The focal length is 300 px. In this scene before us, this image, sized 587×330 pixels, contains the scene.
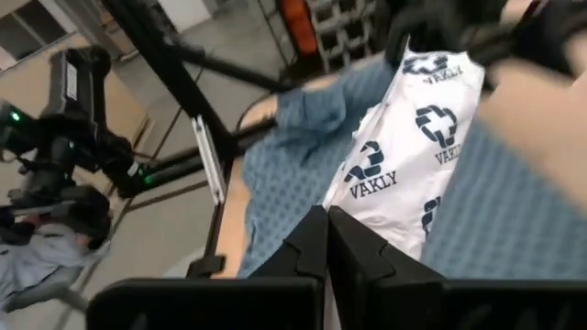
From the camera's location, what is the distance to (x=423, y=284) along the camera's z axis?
0.131 ft

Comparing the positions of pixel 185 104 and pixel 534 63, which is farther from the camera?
pixel 185 104

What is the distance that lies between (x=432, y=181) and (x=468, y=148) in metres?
0.27

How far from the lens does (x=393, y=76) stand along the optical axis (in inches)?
16.71

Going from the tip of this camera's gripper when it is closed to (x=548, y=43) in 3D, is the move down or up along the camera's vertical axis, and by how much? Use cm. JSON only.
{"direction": "up", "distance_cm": 12.5}

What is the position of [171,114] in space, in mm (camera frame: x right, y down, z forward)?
(-1348, -580, 3245)

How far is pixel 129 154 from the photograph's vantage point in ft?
2.03

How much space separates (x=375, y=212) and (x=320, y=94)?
1.178 feet

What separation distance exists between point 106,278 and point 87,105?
167.1 centimetres

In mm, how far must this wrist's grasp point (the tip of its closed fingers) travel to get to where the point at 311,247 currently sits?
38

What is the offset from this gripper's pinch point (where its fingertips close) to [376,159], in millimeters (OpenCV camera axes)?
(24, -22, 18)

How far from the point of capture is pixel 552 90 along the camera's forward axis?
38.0 cm

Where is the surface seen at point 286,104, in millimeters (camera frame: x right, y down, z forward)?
(-14, -101, 483)

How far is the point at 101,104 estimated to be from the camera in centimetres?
59.4

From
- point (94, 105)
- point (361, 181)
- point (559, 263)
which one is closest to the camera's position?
point (361, 181)

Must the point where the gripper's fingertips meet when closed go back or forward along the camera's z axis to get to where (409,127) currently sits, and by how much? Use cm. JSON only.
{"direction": "forward", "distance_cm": 2.9}

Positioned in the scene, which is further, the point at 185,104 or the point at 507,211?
the point at 185,104

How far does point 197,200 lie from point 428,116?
6.622 feet

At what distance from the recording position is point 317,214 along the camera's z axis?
0.10 m

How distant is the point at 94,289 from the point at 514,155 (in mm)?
2202

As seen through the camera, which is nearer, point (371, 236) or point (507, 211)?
point (371, 236)

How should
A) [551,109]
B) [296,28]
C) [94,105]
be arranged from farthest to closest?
[296,28] → [94,105] → [551,109]

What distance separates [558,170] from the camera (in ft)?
1.00

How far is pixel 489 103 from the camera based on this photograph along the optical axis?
41.0 cm

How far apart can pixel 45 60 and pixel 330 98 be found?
284.3cm

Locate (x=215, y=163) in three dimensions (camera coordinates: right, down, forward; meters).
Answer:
(-0.136, -0.006, 0.506)

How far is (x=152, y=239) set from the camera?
1903 mm
